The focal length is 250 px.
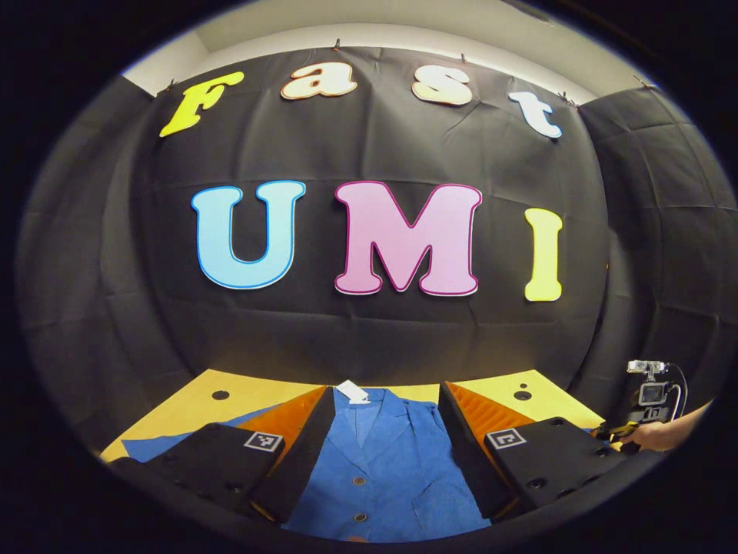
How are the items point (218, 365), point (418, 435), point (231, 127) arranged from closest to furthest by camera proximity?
point (418, 435)
point (231, 127)
point (218, 365)

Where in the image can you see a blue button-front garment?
(383,469)

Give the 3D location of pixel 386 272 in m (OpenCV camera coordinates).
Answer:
(0.046, -0.013, 0.651)

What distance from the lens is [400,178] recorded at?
0.614 meters

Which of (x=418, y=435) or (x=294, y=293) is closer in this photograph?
(x=418, y=435)

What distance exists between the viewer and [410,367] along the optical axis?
2.305ft

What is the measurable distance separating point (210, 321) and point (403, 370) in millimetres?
632

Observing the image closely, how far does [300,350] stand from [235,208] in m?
0.500

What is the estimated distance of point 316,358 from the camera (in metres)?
0.685

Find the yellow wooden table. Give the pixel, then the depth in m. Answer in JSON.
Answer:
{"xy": [198, 404], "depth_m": 0.485}

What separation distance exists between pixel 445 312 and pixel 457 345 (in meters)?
0.135

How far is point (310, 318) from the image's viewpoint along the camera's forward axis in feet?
2.173

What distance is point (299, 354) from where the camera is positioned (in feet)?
2.230

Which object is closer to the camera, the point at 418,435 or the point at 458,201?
the point at 418,435

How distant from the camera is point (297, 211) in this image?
2.013ft

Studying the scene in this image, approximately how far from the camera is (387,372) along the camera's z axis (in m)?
0.702

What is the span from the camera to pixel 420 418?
20.13 inches

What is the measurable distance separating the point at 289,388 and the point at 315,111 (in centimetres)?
96.0

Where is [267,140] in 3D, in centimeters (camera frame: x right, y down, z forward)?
(-30.3, -45.4, 57.4)
